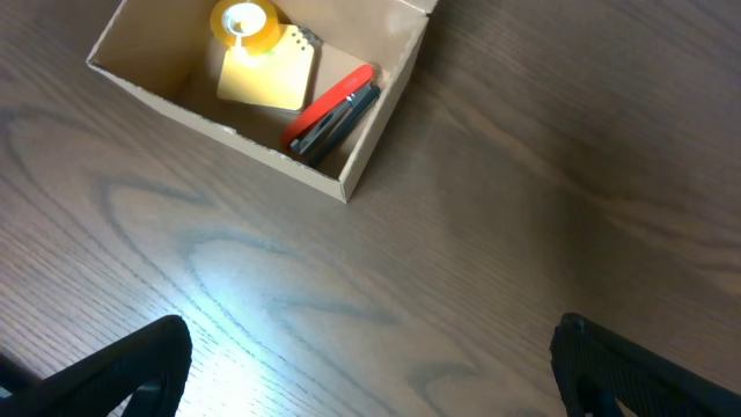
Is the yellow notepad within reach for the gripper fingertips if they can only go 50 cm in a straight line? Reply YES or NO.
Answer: YES
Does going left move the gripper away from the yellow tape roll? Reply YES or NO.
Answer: NO
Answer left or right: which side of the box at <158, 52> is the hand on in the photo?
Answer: right
